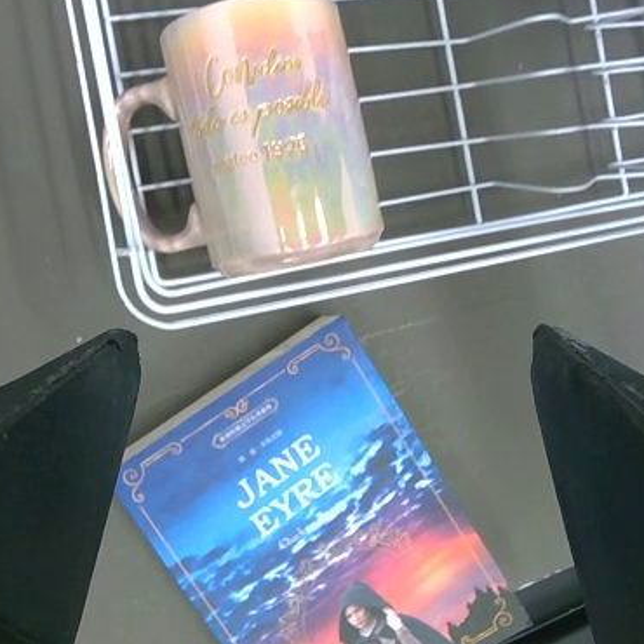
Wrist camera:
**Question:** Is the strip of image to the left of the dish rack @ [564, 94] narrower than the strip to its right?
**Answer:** no

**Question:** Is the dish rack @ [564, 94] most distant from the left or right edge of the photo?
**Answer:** left

